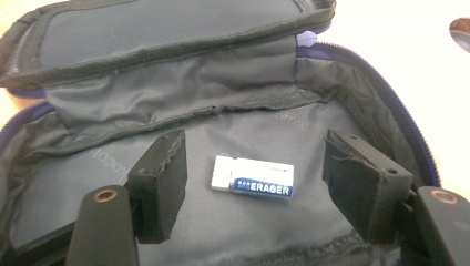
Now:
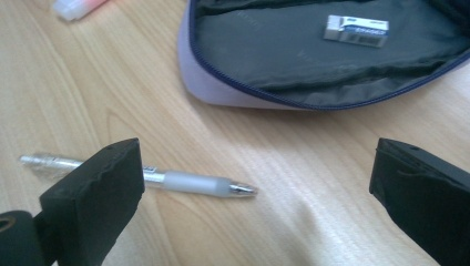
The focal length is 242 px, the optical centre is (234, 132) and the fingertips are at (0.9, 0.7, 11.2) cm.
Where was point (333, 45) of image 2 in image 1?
[223, 204]
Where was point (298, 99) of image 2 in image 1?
out of view
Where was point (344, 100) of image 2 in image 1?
out of view
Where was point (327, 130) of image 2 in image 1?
out of view
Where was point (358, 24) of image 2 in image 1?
[253, 177]
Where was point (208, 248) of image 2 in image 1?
out of view
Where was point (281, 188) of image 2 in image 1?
out of view
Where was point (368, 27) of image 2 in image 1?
[266, 181]
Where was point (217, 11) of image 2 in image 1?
[62, 154]
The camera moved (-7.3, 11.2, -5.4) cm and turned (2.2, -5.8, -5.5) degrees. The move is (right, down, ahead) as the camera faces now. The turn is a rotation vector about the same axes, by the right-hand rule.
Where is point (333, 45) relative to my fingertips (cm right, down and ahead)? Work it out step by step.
In image 1: (223, 204)
Lens distortion: small
With the camera's turn undone = (223, 204) rotated by (-2.2, 5.8, 5.5) degrees = (240, 214)
Disparity in y = 214 - 45 = 169 px
Pixels from centre = 214 - 132 = 82 px
Depth = (focal length · move down - pixels from centre · move ahead) / disparity = (242 · 11.2 - 82 · (-5.4)) / 169 = (2710.4 - (-442.8)) / 169 = 3153.2 / 169 = 18.7 cm
Right of the camera = (x - centre x) · depth / focal length = (333 - 234) · 18.7 / 242 = 7.6 cm
Down from the camera = (y - centre y) · depth / focal length = (45 - 132) · 18.7 / 242 = -6.7 cm
Offset = (right, down, depth) - fingertips = (7.6, -6.7, 18.7) - (0.9, 0.7, 11.2) = (6.7, -7.4, 7.5) cm
Between the fingers? no
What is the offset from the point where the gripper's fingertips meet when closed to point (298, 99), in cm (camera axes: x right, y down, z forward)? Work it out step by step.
In image 1: out of view, so can't triangulate
Estimated depth ≈ 15.4 cm
Right of the camera = (x - centre x) · depth / focal length = (298 - 234) · 15.4 / 242 = 4.1 cm
Down from the camera = (y - centre y) · depth / focal length = (99 - 132) · 15.4 / 242 = -2.1 cm
Offset = (right, down, depth) - fingertips = (4.1, -2.1, 15.4) - (0.9, 0.7, 11.2) = (3.2, -2.8, 4.2) cm
Between the fingers? no
